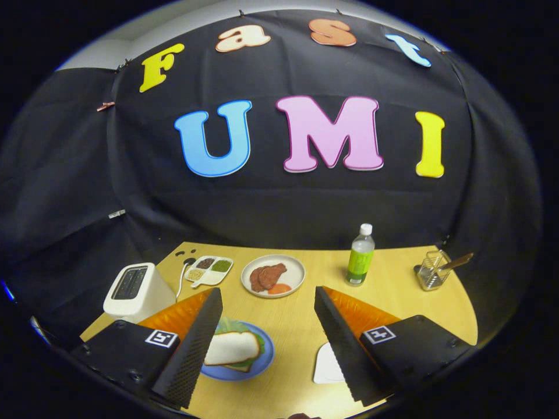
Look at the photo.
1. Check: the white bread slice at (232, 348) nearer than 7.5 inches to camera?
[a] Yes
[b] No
[b]
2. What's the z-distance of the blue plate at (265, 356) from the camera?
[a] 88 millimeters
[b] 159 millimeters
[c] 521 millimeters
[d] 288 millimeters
[d]
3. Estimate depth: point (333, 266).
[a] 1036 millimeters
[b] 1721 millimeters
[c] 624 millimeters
[c]
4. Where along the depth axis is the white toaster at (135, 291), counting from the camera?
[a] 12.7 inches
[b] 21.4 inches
[a]
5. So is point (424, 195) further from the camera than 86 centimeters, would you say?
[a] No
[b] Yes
[a]
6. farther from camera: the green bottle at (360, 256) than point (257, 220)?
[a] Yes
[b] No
[b]
